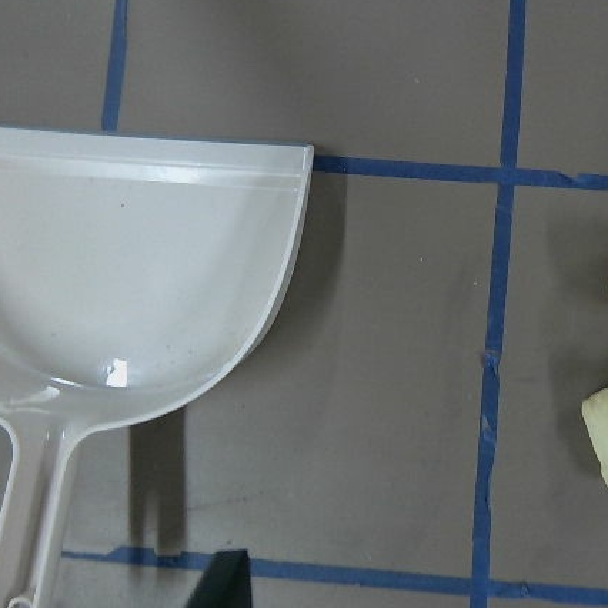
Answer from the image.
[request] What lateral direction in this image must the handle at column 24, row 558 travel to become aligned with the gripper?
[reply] right
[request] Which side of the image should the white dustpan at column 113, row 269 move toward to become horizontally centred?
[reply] right
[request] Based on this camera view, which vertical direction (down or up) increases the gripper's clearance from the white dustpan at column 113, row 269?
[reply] down
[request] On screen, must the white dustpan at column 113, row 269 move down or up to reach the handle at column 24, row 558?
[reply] down
